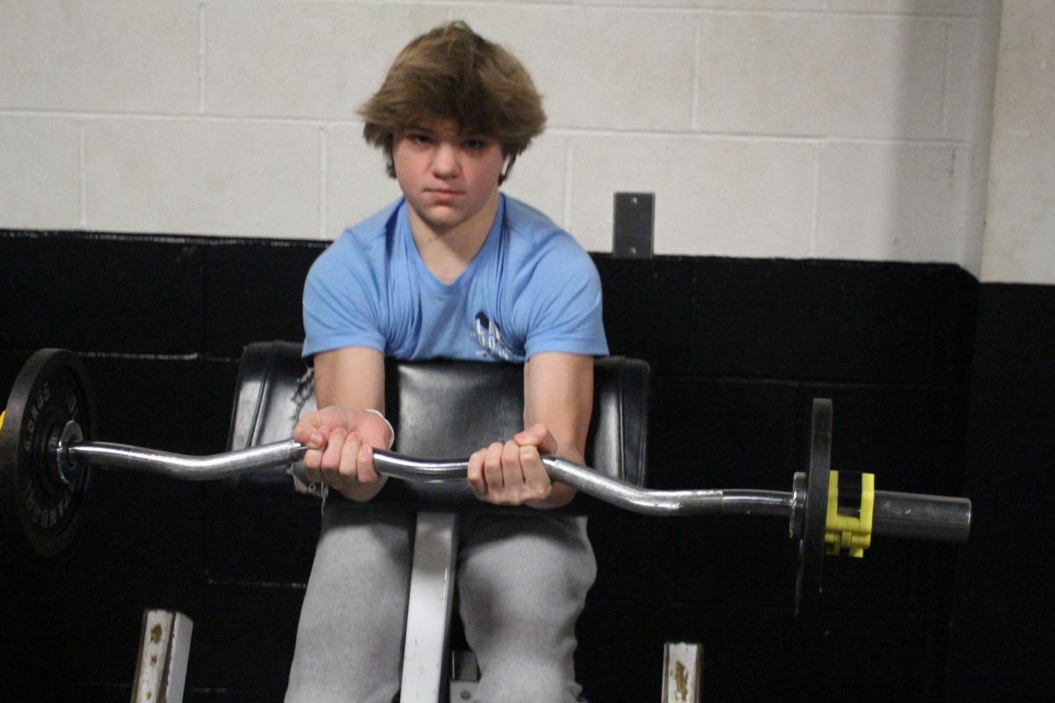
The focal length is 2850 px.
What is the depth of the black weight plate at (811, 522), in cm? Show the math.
Edge pixels: (824, 399), (806, 618)
True size ≈ 28.8 cm
Apparent size = √((824 - 806)² + (618 - 399)²) = 220 px
Depth = focal length × true size / apparent size = 2850 × 28.8 / 220 = 373.1 cm
